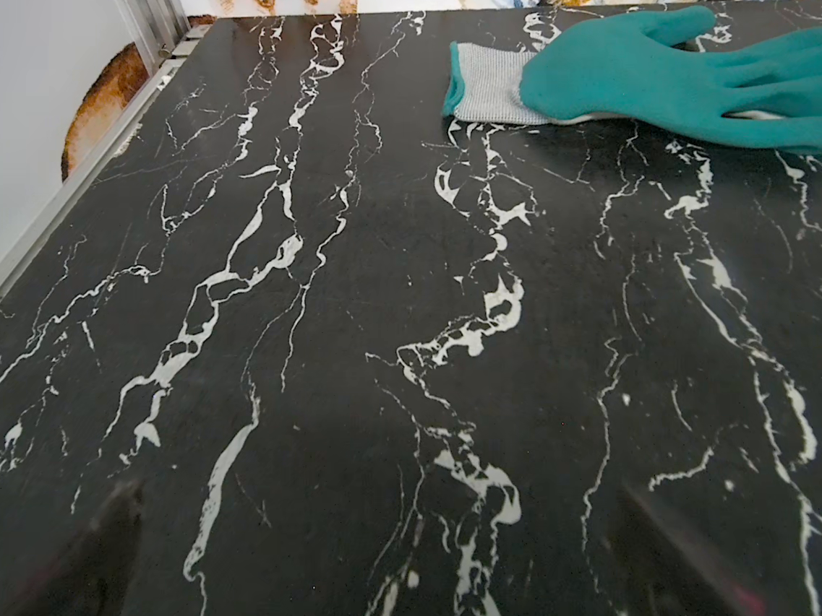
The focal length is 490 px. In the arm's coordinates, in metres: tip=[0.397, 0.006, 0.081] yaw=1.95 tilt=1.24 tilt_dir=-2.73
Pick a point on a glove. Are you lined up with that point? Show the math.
Glove: pixel (615, 69)
Spot straight below the gripper: (403, 593)
Offset right in the picture ~ 0.126 m
Offset up in the picture ~ 0.216 m
Picture right, in the arm's axes = (cos(yaw), sin(yaw)) = (cos(1.95), sin(1.95)) = (-0.370, 0.929)
Picture up, in the arm's axes = (-sin(yaw), cos(yaw)) = (-0.929, -0.370)
Move = offset right * picture right + offset up * picture up = 0.126 * (-0.370, 0.929) + 0.216 * (-0.929, -0.370) = (-0.247, 0.037) m
Goal = tip + move = (0.397, 0.006) + (-0.247, 0.037) = (0.150, 0.043) m
Distance to move = sqrt((-0.247)**2 + 0.037**2) = 0.250 m
Lined up (within 0.02 m)? 0.250 >= 0.02, so no
